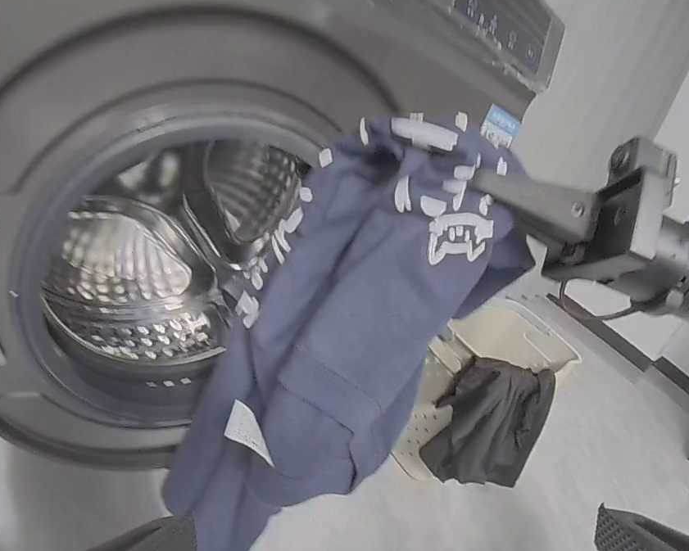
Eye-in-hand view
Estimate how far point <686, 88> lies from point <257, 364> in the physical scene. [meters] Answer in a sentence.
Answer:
I get 2.71 m.
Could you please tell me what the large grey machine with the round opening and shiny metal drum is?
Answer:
A front-loading washing machine
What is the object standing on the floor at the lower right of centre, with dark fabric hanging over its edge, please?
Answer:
It is a cream-coloured plastic laundry basket.
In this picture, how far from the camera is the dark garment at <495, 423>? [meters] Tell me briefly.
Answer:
About 0.70 m from the camera.
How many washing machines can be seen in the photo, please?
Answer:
There is one washing machine in view.
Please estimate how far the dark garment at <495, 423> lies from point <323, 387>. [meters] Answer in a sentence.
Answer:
The distance is about 0.59 m.
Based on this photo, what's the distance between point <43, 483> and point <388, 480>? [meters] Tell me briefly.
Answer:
About 0.67 m.
